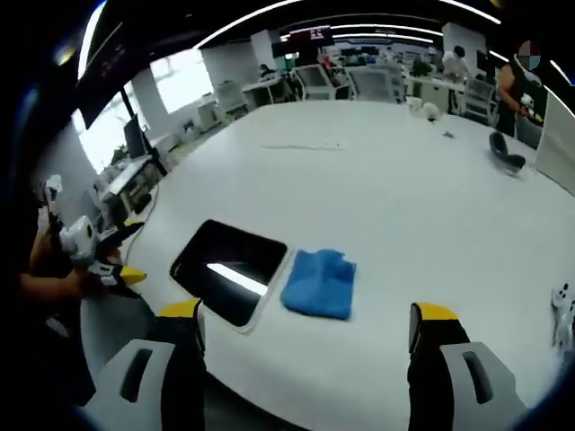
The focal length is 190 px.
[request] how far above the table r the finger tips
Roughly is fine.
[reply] 13 cm
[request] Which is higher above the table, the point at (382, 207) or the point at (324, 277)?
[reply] the point at (324, 277)
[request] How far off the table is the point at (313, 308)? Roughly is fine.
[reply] 2 cm
